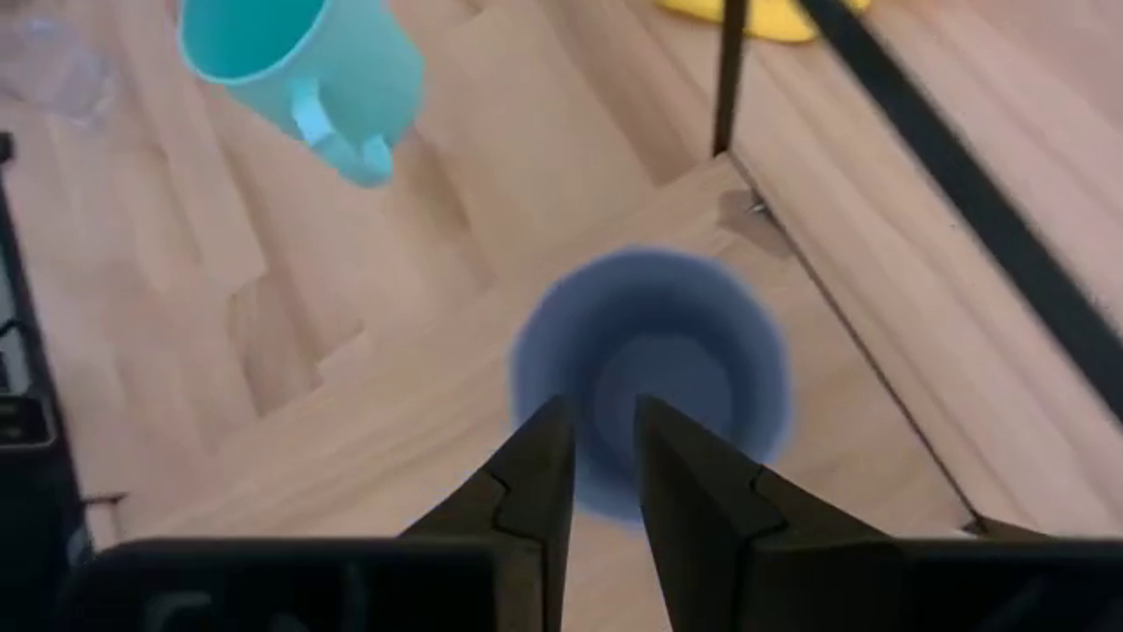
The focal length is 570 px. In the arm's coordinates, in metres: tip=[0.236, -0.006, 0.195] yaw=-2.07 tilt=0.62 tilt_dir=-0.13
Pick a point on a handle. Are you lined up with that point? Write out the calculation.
Handle: pixel (364, 164)
Spot straight below the gripper: (680, 435)
Gap right in the image ≈ -0.140 m
Gap up in the image ≈ 0.130 m
Image right, in the arm's axes = (cos(yaw), sin(yaw)) = (cos(-2.07), sin(-2.07)) = (-0.479, -0.878)
Image up, in the arm's axes = (-sin(yaw), cos(yaw)) = (0.878, -0.479)
Move = gap right × image right + gap up × image up = -0.140 × (-0.479, -0.878) + 0.130 × (0.878, -0.479) = (0.181, 0.061) m
New position = tip + move = (0.236, -0.006) + (0.181, 0.061) = (0.417, 0.055) m
Length of the move = √(0.181² + 0.061²) = 0.191 m
Lined up (within 0.02 m)? 0.191 ≥ 0.02, so no
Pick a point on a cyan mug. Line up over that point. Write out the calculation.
Cyan mug: pixel (318, 60)
Spot straight below the gripper: (680, 435)
Gap right in the image ≈ -0.138 m
Gap up in the image ≈ 0.157 m
Image right, in the arm's axes = (cos(yaw), sin(yaw)) = (cos(-2.07), sin(-2.07)) = (-0.479, -0.878)
Image up, in the arm's axes = (-sin(yaw), cos(yaw)) = (0.878, -0.479)
Move = gap right × image right + gap up × image up = -0.138 × (-0.479, -0.878) + 0.157 × (0.878, -0.479) = (0.204, 0.046) m
New position = tip + move = (0.236, -0.006) + (0.204, 0.046) = (0.440, 0.040) m
Length of the move = √(0.204² + 0.046²) = 0.209 m
Already lined up (within 0.02 m)? 0.209 ≥ 0.02, so no
